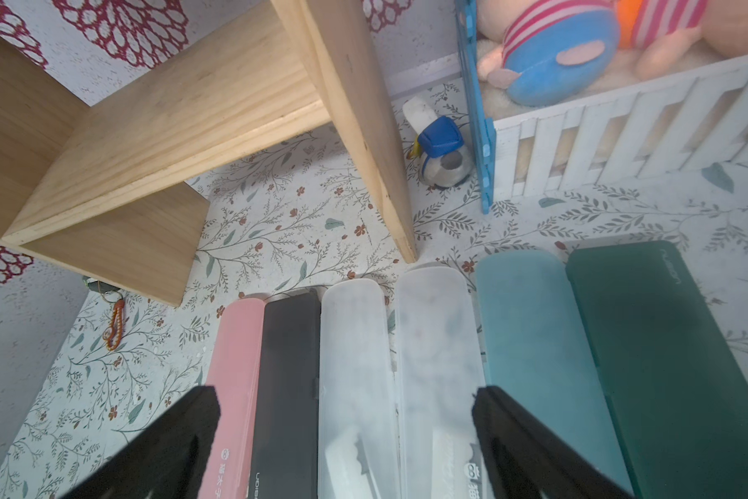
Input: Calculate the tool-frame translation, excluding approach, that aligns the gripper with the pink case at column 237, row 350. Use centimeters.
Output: Aligning the claw with the pink case at column 237, row 350 in gripper coordinates takes 13.8 centimeters to the left and 17.8 centimeters down.
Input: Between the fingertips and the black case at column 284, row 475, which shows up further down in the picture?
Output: In the picture, the black case at column 284, row 475 appears further down.
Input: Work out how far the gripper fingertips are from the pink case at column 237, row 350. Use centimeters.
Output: 29.7 centimeters away.
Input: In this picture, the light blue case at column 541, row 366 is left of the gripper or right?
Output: Right.
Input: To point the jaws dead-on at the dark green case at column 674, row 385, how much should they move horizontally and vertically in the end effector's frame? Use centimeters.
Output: Move the gripper 22.3 centimeters to the right and 7.7 centimeters down.
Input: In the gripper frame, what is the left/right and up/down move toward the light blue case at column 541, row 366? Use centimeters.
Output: To center the light blue case at column 541, row 366 on the tool axis, the gripper moves 16.4 centimeters to the right and 10.3 centimeters down.
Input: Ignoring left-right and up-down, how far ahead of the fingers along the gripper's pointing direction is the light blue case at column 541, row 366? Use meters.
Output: Roughly 0.106 meters ahead of the tips.
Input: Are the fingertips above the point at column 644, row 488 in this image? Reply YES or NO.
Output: YES.
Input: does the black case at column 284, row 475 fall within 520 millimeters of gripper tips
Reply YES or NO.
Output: YES
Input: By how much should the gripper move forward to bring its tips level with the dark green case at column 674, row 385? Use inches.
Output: Still 2.7 inches.
